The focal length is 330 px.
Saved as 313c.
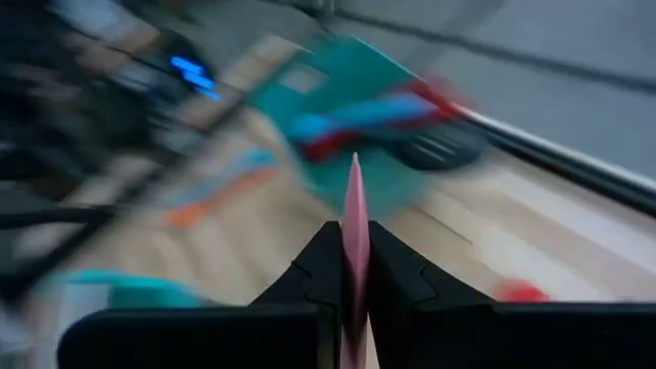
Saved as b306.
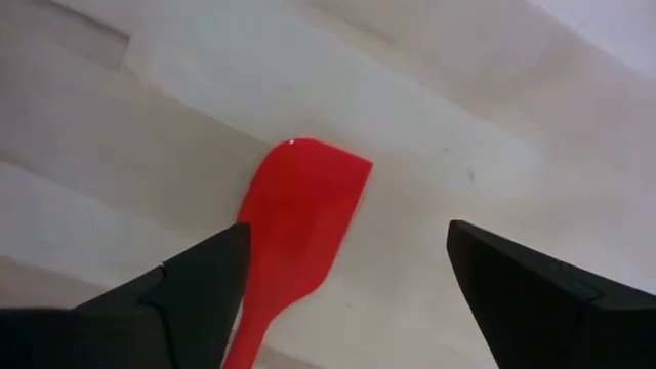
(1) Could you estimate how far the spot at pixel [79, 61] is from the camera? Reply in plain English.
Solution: Relative to the camera, the spot at pixel [79, 61] sits at a depth of 0.107 metres.
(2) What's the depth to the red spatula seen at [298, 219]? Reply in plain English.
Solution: From where the picture was taken, the red spatula seen at [298, 219] is about 0.123 metres away.
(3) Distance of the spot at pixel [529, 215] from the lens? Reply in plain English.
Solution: The spot at pixel [529, 215] sits 0.132 metres from the camera.
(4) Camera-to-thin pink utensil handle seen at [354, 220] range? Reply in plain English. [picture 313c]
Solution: Seen from the camera, the thin pink utensil handle seen at [354, 220] lies at a depth of 0.086 metres.
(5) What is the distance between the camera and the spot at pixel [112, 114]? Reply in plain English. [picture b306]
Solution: The distance from the camera to the spot at pixel [112, 114] is 0.111 metres.
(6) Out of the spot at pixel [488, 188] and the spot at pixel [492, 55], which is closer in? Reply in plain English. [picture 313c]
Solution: Between the spot at pixel [488, 188] and the spot at pixel [492, 55], the one closer to the camera is the spot at pixel [488, 188].
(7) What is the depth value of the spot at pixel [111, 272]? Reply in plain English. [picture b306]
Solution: The spot at pixel [111, 272] sits 0.121 metres from the camera.
